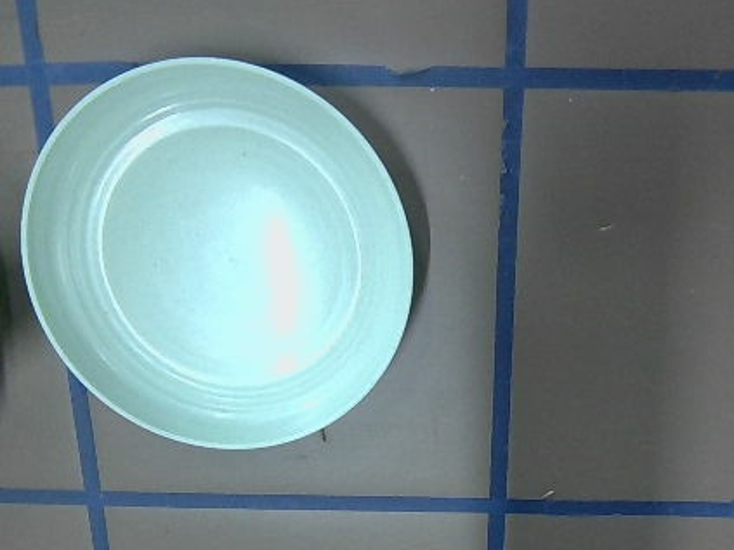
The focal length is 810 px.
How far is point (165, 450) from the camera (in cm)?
46.6
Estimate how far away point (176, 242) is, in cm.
42.1
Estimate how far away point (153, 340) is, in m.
0.437
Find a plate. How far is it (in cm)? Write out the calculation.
Pixel: (219, 257)
Endpoints: (72, 109), (360, 398)
Size in the image = sqrt((360 - 72)^2 + (398 - 109)^2) = 408 px
Physical size ≈ 19.5 cm
Distance from the camera = focal length * physical size / size in the image = 810 * 19.5 / 408 = 38.7 cm
